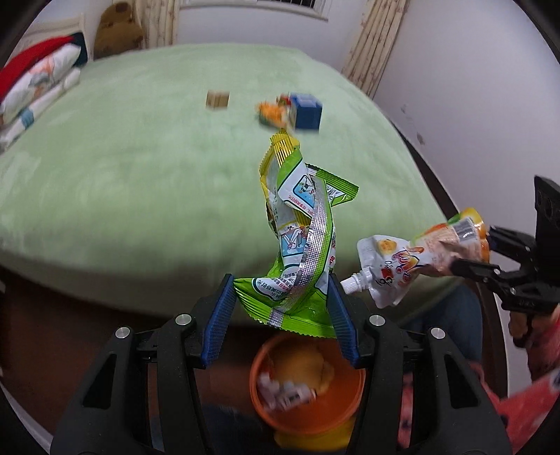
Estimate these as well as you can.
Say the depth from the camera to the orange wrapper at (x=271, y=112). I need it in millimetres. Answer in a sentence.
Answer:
It's roughly 346mm from the lens.
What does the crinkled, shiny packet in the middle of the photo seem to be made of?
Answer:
It seems to be made of thin plastic or foil.
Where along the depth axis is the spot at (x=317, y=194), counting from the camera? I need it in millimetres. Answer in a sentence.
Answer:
The depth is 119mm.
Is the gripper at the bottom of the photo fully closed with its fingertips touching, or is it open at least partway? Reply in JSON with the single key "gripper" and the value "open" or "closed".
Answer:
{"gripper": "open"}
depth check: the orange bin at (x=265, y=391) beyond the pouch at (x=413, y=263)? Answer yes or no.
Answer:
Yes.
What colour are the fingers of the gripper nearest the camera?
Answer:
The gripper's fingers are black.
